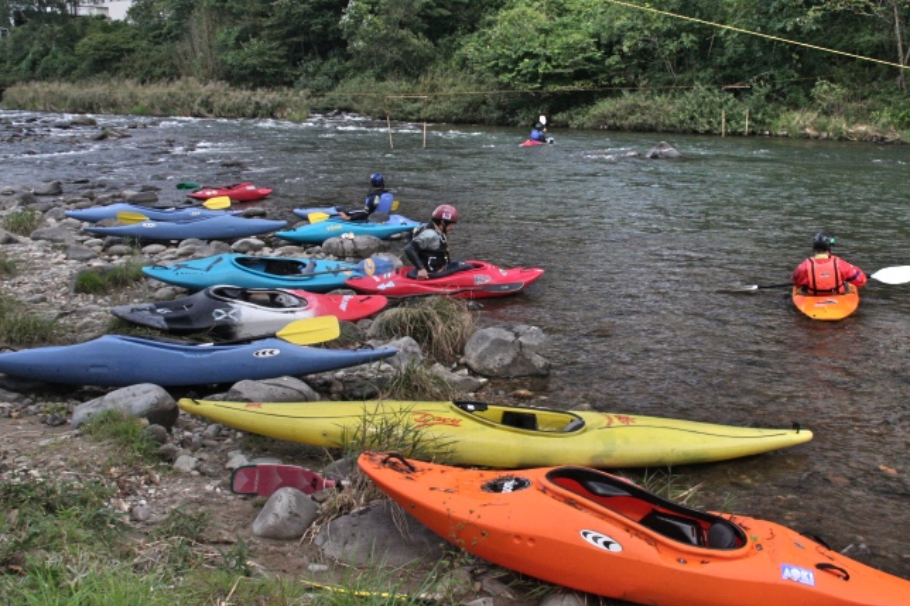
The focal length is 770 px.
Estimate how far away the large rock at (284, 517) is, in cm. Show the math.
Endpoints: (256, 515), (317, 515)
True size ≈ 24.6 cm
Size in pixels = 317 - 256 = 61 px
Distance from the camera = focal length * true size / size in pixels = 770 * 24.6 / 61 = 310.5 cm
